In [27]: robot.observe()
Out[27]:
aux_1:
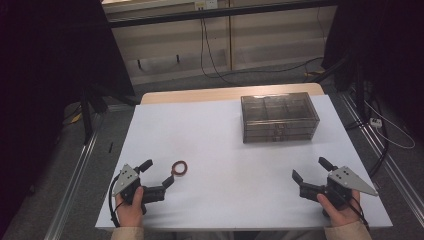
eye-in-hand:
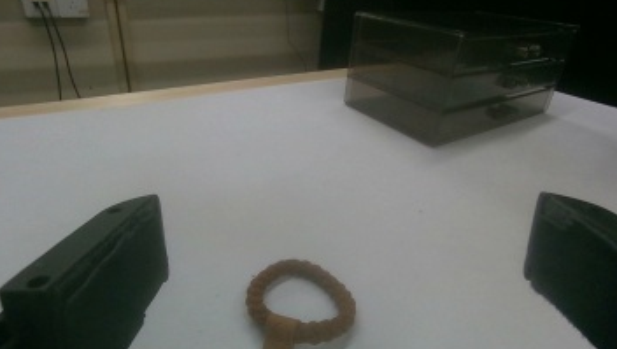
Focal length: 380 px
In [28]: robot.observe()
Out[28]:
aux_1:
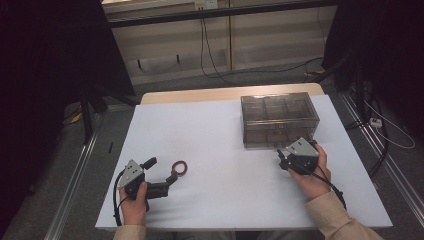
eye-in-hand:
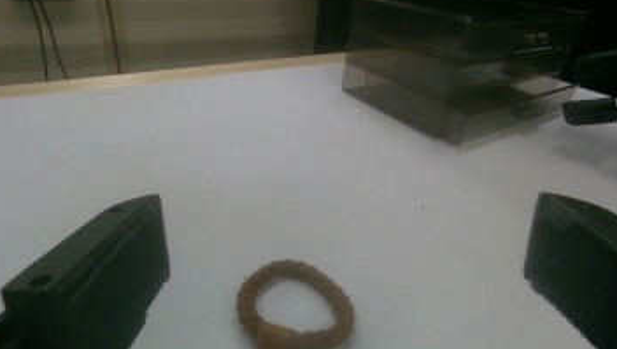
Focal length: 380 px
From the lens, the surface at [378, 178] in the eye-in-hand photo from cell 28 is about 283mm away.
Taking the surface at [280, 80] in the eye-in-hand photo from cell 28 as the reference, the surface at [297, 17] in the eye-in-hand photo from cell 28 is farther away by 1233mm.
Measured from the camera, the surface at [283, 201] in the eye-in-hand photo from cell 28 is 246mm away.
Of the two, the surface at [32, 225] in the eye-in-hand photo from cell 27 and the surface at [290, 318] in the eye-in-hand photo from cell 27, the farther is the surface at [32, 225] in the eye-in-hand photo from cell 27.
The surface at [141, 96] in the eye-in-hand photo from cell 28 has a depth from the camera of 360mm.
